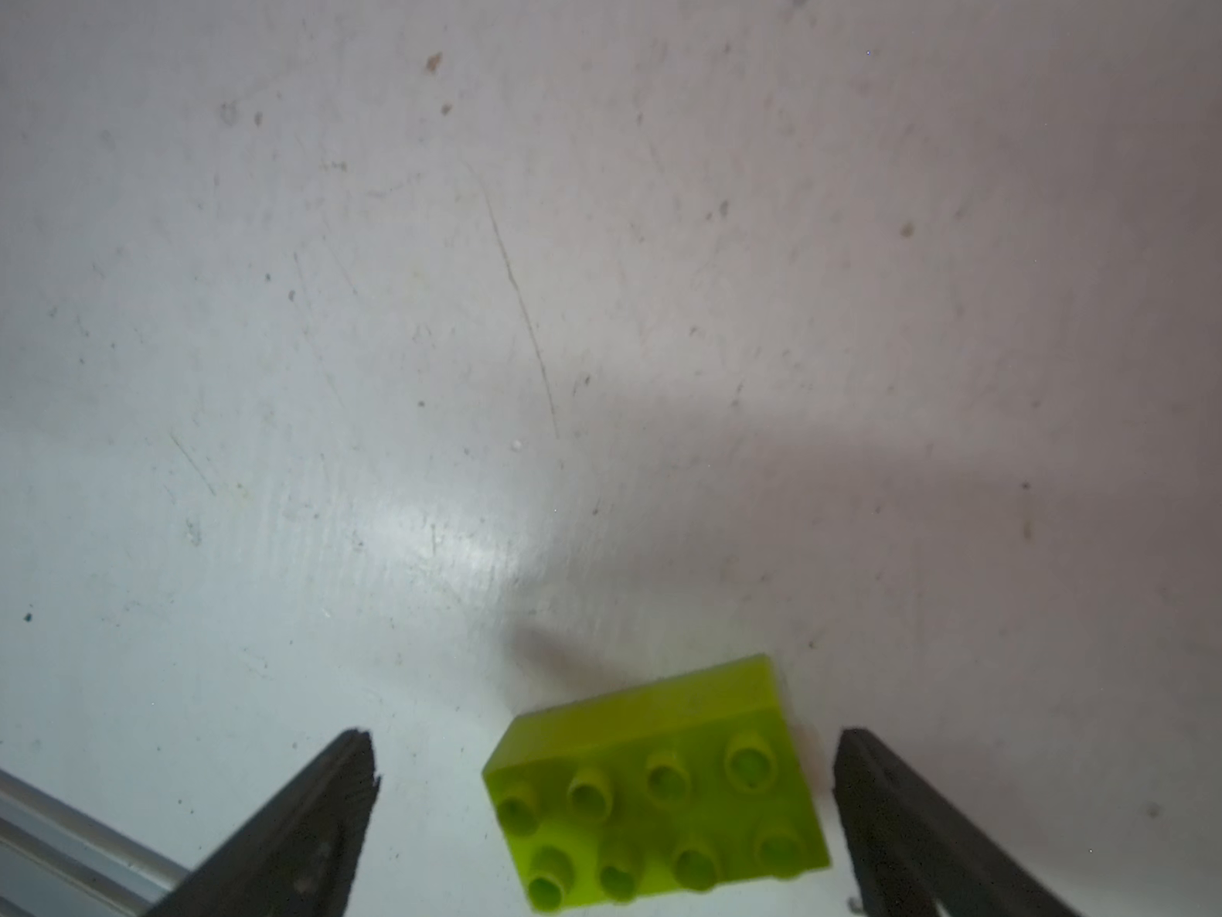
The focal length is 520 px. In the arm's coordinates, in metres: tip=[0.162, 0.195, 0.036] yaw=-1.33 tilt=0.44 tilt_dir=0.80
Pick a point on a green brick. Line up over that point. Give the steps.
Green brick: pixel (657, 791)
Going straight down, the gripper lands at: (605, 722)
Gap right in the picture: about 0.011 m
Gap up in the picture: about -0.009 m
Picture right, in the arm's axes = (cos(yaw), sin(yaw)) = (cos(-1.33), sin(-1.33)) = (0.238, -0.971)
Picture up, in the arm's axes = (-sin(yaw), cos(yaw)) = (0.971, 0.238)
Move = gap right * picture right + gap up * picture up = 0.011 * (0.238, -0.971) + (-0.009) * (0.971, 0.238) = (-0.006, -0.013) m
Target = tip + move = (0.162, 0.195) + (-0.006, -0.013) = (0.156, 0.182) m
Distance to move = sqrt((-0.006)^2 + (-0.013)^2) = 0.014 m
Lined up before the move (within 0.02 m)? 0.014 < 0.02, so yes
